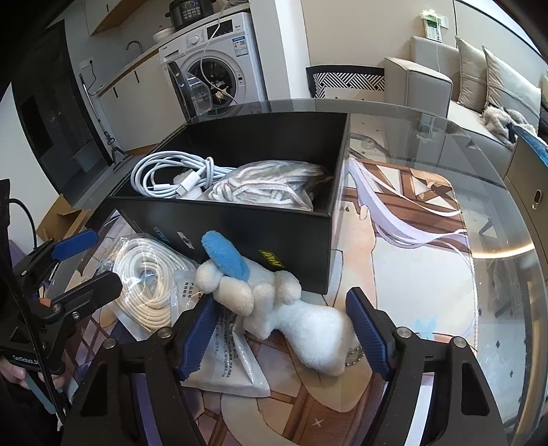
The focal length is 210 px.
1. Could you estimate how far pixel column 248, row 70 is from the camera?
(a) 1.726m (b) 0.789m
b
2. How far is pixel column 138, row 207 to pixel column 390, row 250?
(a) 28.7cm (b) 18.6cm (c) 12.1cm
b
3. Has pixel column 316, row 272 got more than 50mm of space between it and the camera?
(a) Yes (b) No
a
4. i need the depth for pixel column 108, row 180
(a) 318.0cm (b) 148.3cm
b
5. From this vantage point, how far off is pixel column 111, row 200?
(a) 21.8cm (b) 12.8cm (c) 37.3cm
b
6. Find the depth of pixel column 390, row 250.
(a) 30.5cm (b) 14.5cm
b
